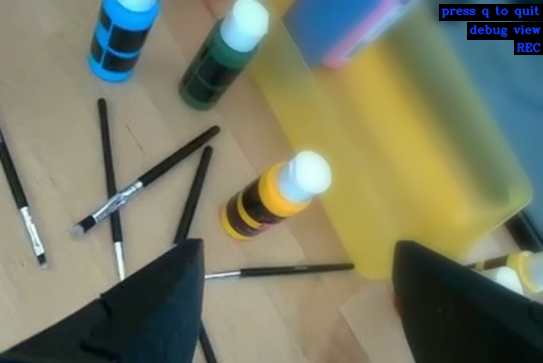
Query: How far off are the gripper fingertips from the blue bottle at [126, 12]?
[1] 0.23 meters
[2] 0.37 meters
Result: 1
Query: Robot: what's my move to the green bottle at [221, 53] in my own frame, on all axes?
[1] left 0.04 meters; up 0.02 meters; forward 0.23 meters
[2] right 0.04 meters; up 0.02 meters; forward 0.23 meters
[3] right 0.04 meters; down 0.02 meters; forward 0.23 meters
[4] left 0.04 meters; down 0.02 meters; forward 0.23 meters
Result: 1
